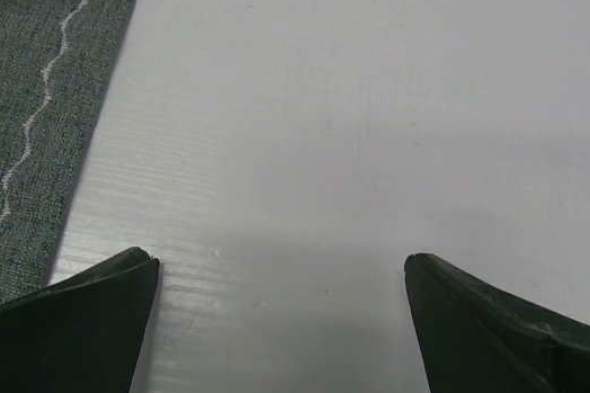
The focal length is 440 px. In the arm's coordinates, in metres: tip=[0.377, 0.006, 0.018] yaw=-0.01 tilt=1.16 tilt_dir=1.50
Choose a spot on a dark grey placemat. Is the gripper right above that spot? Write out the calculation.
Dark grey placemat: pixel (25, 41)
Going straight down, the gripper lands at: (275, 266)
Error right in the picture ≈ -0.099 m
Error up in the picture ≈ 0.085 m
Picture right, in the arm's axes = (cos(yaw), sin(yaw)) = (cos(-0.01), sin(-0.01)) = (1.000, -0.010)
Picture up, in the arm's axes = (-sin(yaw), cos(yaw)) = (0.010, 1.000)
Move = error right × picture right + error up × picture up = -0.099 × (1.000, -0.010) + 0.085 × (0.010, 1.000) = (-0.098, 0.086) m
Goal = tip + move = (0.377, 0.006) + (-0.098, 0.086) = (0.279, 0.092) m
Length of the move = √((-0.098)² + 0.086²) = 0.130 m
Lined up (within 0.02 m)? 0.130 ≥ 0.02, so no
